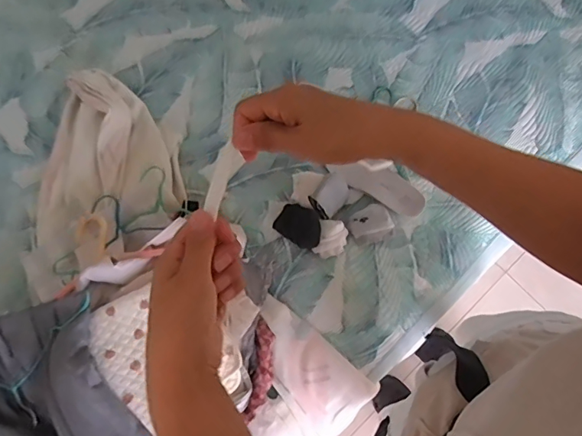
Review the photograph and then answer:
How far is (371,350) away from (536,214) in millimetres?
670

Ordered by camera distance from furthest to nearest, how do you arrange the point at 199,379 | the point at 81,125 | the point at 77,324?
the point at 81,125 → the point at 77,324 → the point at 199,379

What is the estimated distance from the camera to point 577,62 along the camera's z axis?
0.993 metres

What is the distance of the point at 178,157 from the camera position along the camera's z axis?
3.554ft

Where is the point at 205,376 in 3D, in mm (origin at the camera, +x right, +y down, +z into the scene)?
(-55, 108, 330)

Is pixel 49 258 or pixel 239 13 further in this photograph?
pixel 239 13

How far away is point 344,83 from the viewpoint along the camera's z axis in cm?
109.7

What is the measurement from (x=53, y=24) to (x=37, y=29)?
0.037 m

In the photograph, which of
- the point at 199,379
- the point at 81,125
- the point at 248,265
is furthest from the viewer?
the point at 81,125

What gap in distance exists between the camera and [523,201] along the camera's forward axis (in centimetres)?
32.8

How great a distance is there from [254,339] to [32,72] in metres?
0.850

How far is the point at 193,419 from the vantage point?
0.315 metres

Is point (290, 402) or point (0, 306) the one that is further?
point (0, 306)

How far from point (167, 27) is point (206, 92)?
0.695 feet

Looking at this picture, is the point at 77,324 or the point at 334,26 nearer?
the point at 77,324

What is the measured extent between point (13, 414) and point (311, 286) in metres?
0.584

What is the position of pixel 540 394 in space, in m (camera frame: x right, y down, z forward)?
(0.142, 0.101, 0.243)

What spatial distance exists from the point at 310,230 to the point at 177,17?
65.9 centimetres

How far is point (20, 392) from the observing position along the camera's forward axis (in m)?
0.970

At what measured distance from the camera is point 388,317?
934mm

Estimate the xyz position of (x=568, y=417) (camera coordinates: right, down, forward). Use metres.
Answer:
(0.145, 0.105, 0.220)

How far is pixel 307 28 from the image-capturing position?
1.150 meters

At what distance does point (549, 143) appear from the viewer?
1007 millimetres
